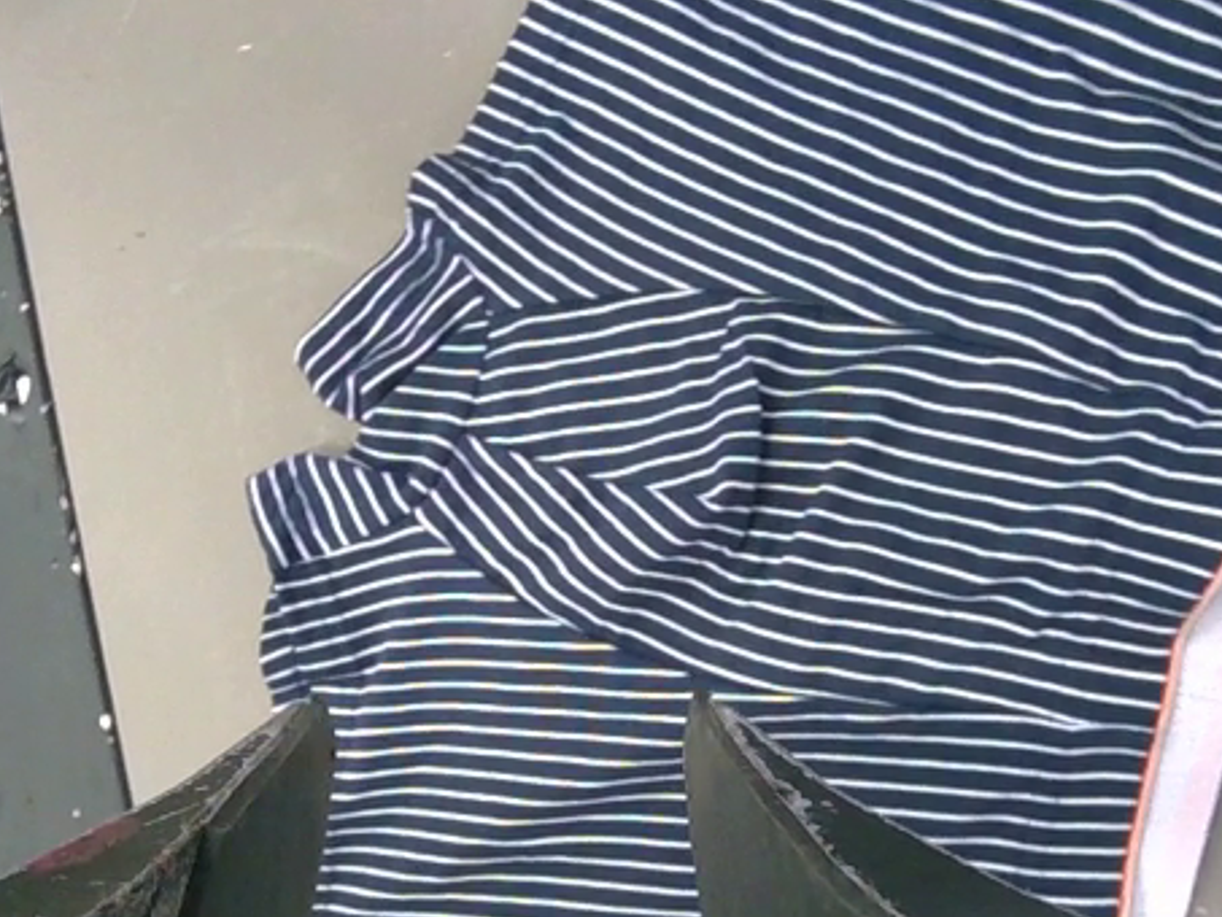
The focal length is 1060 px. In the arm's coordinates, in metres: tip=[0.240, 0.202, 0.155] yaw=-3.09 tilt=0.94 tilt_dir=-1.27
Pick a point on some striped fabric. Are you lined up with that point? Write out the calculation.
Striped fabric: pixel (867, 306)
Going straight down, the gripper lands at: (680, 672)
Gap right in the image ≈ 0.048 m
Gap up in the image ≈ 0.095 m
Image right, in the arm's axes = (cos(yaw), sin(yaw)) = (cos(-3.09), sin(-3.09)) = (-0.999, -0.052)
Image up, in the arm's axes = (-sin(yaw), cos(yaw)) = (0.052, -0.999)
Move = gap right × image right + gap up × image up = 0.048 × (-0.999, -0.052) + 0.095 × (0.052, -0.999) = (-0.043, -0.097) m
Target = tip + move = (0.240, 0.202) + (-0.043, -0.097) = (0.197, 0.105) m
Distance to move = √((-0.043)² + (-0.097)²) = 0.106 m
Lined up (within 0.02 m)? 0.106 ≥ 0.02, so no
